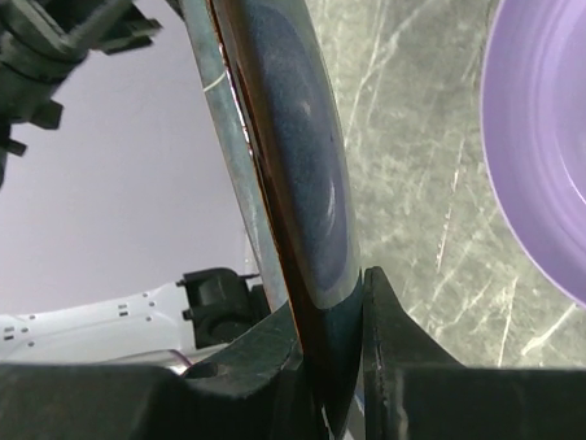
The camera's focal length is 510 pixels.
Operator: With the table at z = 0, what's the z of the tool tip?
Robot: The drop is 0.161 m.
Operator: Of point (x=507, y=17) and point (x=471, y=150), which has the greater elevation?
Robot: Point (x=507, y=17) is higher.
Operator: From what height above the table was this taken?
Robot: It's 0.222 m up.
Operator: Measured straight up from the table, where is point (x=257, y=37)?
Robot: It's 0.201 m up.
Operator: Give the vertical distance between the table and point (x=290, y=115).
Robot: It's 0.196 m up.
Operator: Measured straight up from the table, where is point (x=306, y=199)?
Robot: Its height is 0.194 m.
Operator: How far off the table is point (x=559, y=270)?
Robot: Its height is 0.023 m.
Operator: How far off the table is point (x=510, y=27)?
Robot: Its height is 0.024 m.
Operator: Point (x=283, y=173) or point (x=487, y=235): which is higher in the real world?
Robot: It's point (x=283, y=173).
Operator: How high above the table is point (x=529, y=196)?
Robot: It's 0.017 m up.
